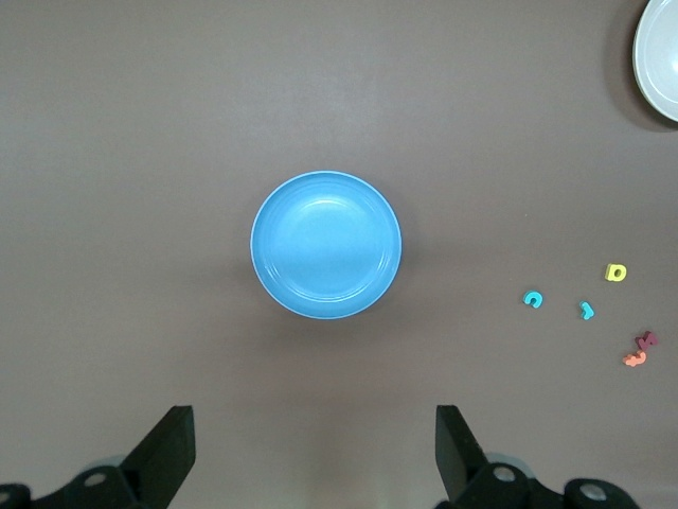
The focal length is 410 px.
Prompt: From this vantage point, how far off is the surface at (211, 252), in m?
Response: 0.559m

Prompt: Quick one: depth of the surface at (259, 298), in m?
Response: 0.575m

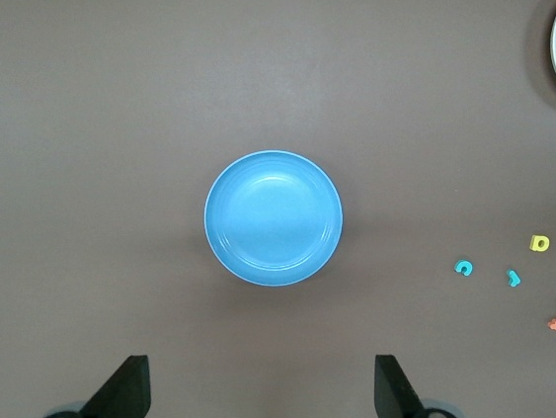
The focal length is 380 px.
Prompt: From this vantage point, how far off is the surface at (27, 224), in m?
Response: 0.572m

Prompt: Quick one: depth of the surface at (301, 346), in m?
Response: 0.602m

